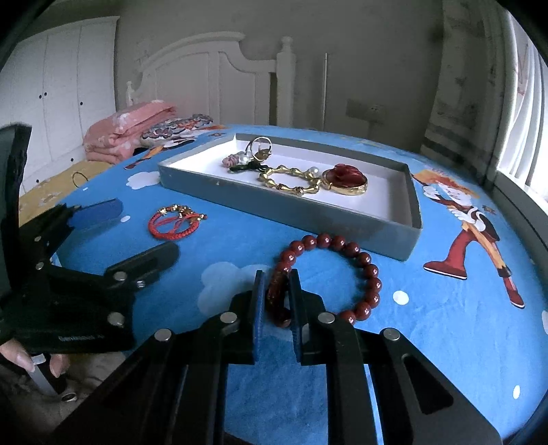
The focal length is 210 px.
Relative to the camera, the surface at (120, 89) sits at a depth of 1291 mm.
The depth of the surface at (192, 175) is 208 mm.
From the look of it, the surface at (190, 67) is 965 mm from the camera.
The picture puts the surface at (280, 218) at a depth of 185 mm.
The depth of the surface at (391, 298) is 122 mm.
